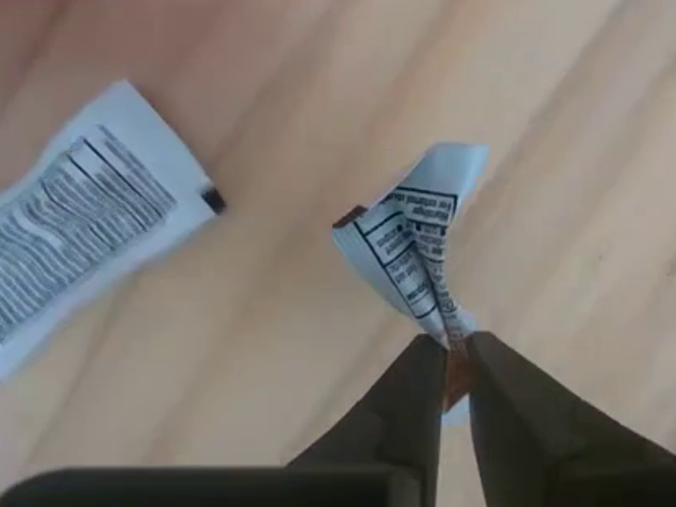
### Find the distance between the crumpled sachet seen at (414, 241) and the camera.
3.8 in

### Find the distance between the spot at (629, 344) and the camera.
5.9 in

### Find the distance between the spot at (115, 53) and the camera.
4.4 in

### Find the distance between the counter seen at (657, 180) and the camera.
5.5 in

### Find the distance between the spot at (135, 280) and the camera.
4.9 in

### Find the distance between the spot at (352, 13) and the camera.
4.6 in

